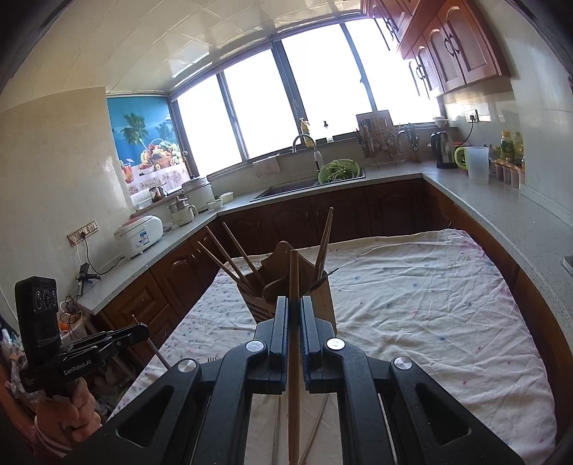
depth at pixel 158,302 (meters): 1.019
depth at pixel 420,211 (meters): 1.153
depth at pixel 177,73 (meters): 1.569
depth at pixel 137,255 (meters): 1.191
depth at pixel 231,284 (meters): 0.647
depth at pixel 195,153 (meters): 2.208
